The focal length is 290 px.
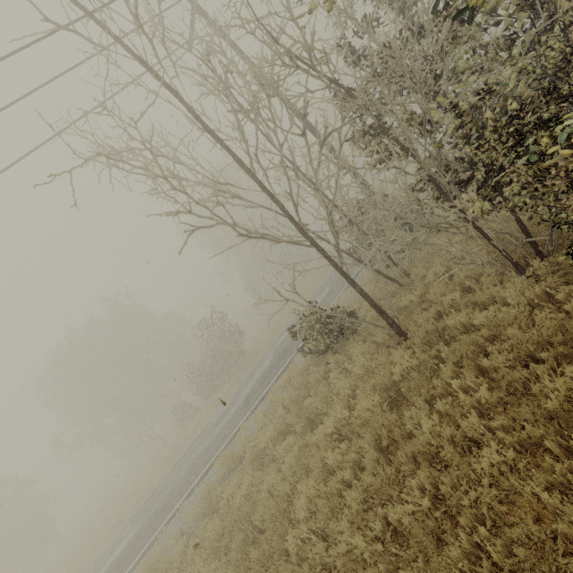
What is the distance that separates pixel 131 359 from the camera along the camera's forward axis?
30.3 m

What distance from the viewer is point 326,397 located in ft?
25.3

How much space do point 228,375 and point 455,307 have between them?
67.8 feet

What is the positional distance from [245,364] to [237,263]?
22.1 metres

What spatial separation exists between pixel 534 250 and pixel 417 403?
3.56m

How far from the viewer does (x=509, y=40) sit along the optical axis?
4.71m

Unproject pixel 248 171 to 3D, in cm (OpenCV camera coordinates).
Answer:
(-86, -260, 646)

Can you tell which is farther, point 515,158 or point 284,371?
point 284,371

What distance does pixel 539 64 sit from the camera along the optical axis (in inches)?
171

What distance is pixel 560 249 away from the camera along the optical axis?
5.23 m

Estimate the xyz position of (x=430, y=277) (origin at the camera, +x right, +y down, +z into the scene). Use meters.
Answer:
(3.89, -0.25, 7.75)

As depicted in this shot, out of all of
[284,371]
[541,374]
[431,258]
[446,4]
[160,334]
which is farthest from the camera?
[160,334]

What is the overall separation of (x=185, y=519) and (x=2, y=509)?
30824 millimetres

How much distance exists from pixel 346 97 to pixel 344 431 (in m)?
6.70

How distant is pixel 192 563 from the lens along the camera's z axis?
6973 mm

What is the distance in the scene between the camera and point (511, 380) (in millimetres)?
3969

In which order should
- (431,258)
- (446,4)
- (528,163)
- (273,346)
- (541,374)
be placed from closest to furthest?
(528,163) → (541,374) → (446,4) → (431,258) → (273,346)

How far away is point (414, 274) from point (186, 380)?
71.2ft

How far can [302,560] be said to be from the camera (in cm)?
473

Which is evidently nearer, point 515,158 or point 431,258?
point 515,158

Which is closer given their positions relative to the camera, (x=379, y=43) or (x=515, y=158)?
(x=515, y=158)
